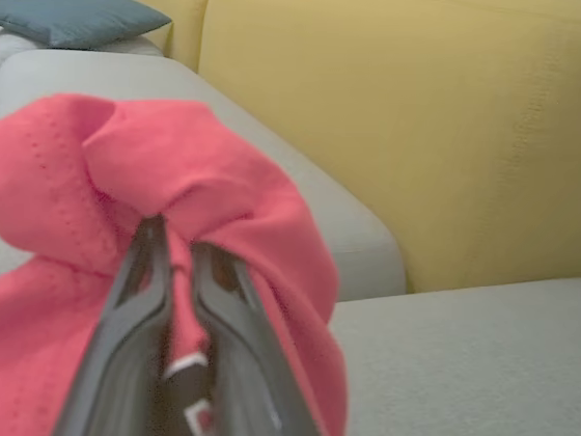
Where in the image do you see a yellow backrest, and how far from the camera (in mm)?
(430, 99), 759 mm

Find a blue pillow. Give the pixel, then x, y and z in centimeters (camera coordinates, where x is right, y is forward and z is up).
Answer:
(71, 15), at (-66.3, 142.2, 62.5)

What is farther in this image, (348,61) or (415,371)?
(348,61)

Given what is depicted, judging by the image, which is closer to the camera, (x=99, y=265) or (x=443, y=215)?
(x=99, y=265)

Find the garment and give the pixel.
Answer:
(54, 350)

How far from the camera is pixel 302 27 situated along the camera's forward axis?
40.85 inches

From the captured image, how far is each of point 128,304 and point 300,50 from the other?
3.398ft

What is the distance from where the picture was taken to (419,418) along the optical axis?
15.39 inches

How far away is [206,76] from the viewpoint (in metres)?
1.479

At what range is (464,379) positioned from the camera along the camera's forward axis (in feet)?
1.459

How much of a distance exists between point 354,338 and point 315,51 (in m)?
0.675

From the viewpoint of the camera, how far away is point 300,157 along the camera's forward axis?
94.3 centimetres

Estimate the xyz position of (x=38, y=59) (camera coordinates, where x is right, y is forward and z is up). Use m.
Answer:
(-0.640, 1.185, 0.408)

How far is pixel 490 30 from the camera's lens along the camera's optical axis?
2.289ft

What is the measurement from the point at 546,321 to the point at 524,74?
0.950 ft

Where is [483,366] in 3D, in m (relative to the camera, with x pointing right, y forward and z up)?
(0.155, 0.464, -0.122)

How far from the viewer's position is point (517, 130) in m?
0.670

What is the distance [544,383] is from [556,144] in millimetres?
330

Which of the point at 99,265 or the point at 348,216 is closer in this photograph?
the point at 99,265

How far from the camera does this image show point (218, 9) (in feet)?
4.617
